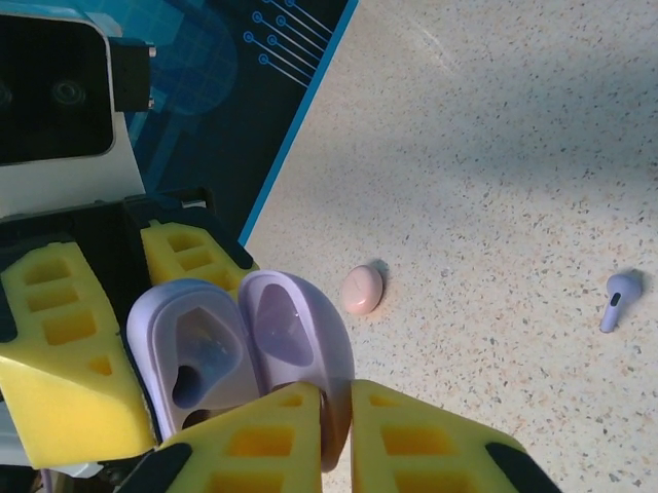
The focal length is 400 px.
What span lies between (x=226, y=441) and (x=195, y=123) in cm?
72.9

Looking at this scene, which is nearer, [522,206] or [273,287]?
[273,287]

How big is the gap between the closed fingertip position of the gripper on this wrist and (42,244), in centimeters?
9.5

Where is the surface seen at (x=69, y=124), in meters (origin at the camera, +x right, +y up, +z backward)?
(-0.082, 0.040, -0.125)

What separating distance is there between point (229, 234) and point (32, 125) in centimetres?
6.6

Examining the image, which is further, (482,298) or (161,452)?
(482,298)

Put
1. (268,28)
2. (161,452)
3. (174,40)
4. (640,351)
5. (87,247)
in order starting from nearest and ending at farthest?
1. (161,452)
2. (87,247)
3. (640,351)
4. (174,40)
5. (268,28)

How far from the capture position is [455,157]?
36.7 cm

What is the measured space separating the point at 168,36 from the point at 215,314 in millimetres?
715

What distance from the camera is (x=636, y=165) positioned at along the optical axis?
23.9cm

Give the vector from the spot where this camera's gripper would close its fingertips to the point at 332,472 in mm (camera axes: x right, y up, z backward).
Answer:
(1, -164, -264)

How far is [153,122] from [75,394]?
2.279ft

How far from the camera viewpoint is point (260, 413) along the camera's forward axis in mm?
74

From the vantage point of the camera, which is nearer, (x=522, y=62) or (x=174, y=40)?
(x=522, y=62)

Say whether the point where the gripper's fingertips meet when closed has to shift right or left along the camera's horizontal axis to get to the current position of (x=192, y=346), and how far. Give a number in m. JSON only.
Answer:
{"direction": "left", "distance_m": 0.032}

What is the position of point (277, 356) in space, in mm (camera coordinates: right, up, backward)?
(-12, -24, -89)

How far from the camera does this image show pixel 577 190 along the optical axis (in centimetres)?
26.4

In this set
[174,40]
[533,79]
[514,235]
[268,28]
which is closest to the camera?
[514,235]

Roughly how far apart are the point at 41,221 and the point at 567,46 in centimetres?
36.2

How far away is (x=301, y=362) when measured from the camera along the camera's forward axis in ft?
0.281

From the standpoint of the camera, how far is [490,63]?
372 millimetres

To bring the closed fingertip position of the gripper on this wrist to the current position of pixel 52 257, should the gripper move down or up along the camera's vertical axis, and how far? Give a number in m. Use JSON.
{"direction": "up", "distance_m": 0.033}

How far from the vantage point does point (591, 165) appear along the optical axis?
0.261m

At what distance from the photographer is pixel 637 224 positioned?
228 millimetres

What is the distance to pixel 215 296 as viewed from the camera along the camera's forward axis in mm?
89

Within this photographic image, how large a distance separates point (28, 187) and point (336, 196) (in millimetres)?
408

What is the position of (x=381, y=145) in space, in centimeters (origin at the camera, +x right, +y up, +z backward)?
(6.1, 12.4, -47.4)
